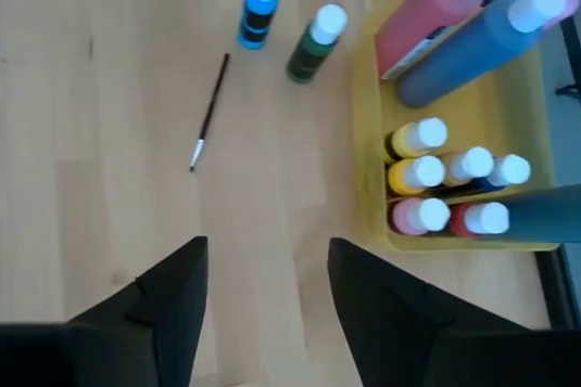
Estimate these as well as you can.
In a horizontally mirrored copy of this shot, the blue bottle at pixel (503, 31) sits on which side of the green bottle at pixel (324, 30), right or left?
Answer:
left
Using only one horizontal arrow key, which one, left or right, walks a crosshair from the green bottle at pixel (324, 30) onto the blue bottle at pixel (503, 31)?
Answer:
right
